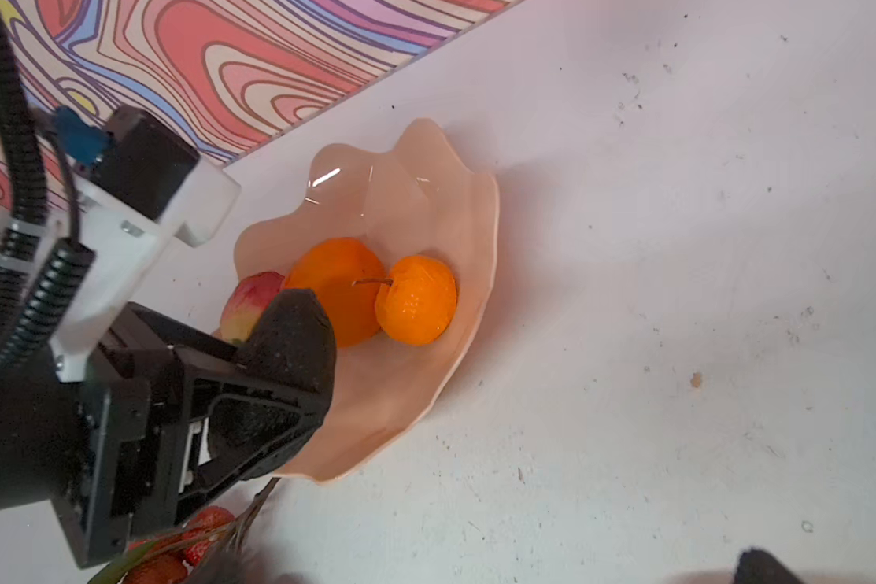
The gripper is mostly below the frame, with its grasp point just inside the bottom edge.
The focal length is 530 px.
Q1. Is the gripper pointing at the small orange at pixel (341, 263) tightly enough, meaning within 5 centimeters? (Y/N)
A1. N

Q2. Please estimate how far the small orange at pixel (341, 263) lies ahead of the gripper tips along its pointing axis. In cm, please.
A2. About 26.8 centimeters

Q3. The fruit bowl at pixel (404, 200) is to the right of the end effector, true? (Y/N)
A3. N

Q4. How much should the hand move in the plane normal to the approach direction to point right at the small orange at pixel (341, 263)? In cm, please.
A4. 9.3 centimeters to the left, then 6.8 centimeters down

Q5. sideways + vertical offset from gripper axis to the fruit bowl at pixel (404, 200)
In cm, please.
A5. 5.8 centimeters to the left, then 4.9 centimeters down

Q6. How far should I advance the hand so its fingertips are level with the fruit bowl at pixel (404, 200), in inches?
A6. About 13.3 inches

